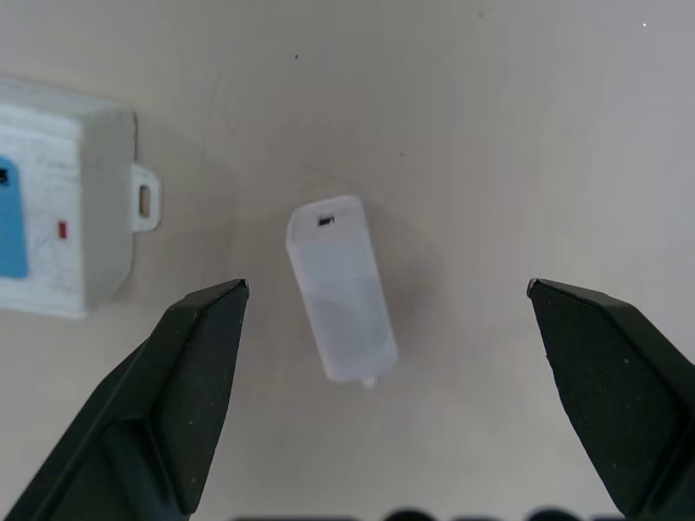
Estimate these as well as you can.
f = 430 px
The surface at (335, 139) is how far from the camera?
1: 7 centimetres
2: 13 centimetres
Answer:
2: 13 centimetres
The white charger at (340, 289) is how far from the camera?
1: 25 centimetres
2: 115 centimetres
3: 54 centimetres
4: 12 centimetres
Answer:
4: 12 centimetres
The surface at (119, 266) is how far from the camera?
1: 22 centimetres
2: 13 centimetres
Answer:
2: 13 centimetres
